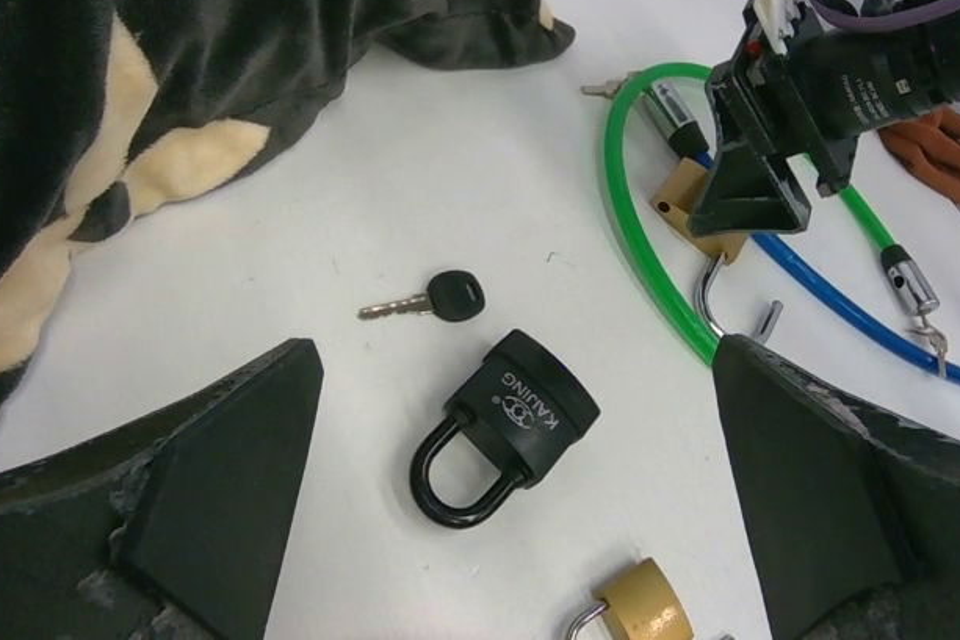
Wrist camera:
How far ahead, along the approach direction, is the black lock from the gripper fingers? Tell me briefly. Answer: About 57 mm, forward only.
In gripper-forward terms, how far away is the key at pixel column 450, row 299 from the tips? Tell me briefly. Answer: It's 118 mm.
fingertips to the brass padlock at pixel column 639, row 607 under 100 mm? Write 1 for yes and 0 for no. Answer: 0
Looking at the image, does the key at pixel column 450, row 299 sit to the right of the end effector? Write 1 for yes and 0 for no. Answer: 0
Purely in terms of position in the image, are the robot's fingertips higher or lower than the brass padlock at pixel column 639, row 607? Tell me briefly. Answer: The robot's fingertips are higher in the image.
